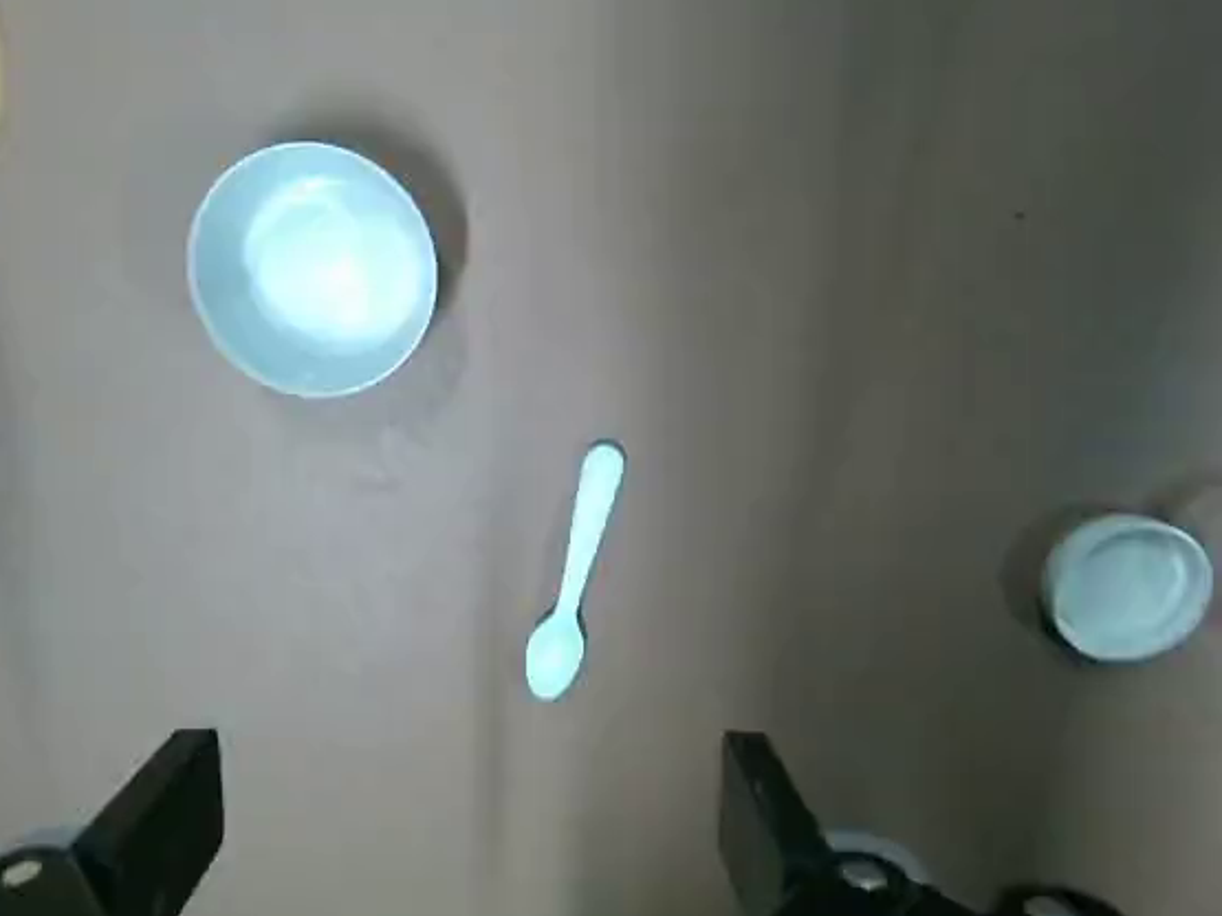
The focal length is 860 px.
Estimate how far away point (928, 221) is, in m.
0.437
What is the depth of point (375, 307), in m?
0.453
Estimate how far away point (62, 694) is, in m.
0.541
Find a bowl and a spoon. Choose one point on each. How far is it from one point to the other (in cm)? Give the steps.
Bowl: at (313, 267), depth ≈ 44.9 cm
Spoon: at (558, 641), depth ≈ 51.5 cm
Gap in the image plane ≈ 24.8 cm
Depth gap = 51.5 - 44.9 = 6.6 cm
Distance = sqrt(gap in the image plane^2 + depth gap^2) = sqrt(24.8^2 + 6.6^2) = 25.7 cm
